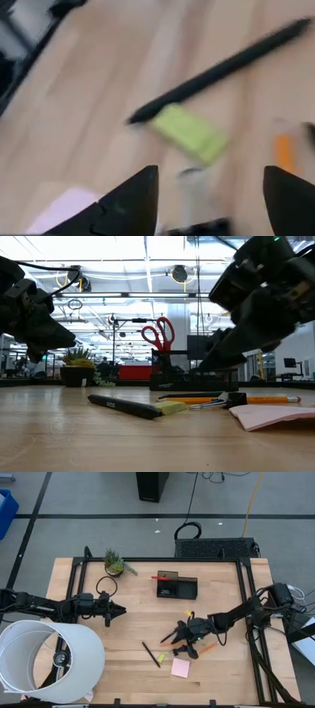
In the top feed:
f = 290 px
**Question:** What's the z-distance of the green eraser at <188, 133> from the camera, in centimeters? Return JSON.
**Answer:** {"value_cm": 18.2}

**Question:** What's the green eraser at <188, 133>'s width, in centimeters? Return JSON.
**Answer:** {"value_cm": 2.3}

